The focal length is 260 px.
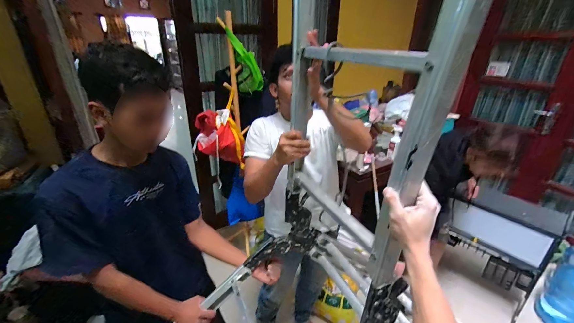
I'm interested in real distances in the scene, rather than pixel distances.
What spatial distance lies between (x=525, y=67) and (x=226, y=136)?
234.4 cm

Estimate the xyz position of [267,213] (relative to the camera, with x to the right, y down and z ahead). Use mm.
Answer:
(-84, 219, 1100)

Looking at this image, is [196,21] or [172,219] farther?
[196,21]

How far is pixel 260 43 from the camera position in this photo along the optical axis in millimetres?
2006

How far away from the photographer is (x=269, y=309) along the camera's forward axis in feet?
4.293

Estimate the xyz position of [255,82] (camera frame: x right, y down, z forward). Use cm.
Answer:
(-17.1, -43.3, 142.3)

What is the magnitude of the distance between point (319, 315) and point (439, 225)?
34.20 inches

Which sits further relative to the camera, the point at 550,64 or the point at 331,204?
the point at 550,64

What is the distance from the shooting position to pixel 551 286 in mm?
1534

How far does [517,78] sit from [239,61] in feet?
7.321

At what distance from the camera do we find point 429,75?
0.357m

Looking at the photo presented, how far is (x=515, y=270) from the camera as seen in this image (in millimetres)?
1568

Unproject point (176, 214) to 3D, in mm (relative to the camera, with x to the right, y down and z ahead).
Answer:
(-370, 177, 870)

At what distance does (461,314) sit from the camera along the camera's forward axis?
5.798 ft

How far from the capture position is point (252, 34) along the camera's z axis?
6.392 ft

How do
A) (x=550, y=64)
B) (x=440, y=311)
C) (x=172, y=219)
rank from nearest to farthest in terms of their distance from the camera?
(x=440, y=311), (x=172, y=219), (x=550, y=64)

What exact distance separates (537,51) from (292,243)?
2389 mm

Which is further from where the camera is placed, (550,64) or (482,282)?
(550,64)

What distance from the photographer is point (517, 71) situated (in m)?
2.085

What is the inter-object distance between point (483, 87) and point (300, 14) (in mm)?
2352

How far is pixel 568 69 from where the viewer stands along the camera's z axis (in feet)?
6.328

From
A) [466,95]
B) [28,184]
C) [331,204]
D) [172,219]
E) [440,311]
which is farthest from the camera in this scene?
[466,95]

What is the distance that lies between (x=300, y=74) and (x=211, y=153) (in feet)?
3.064
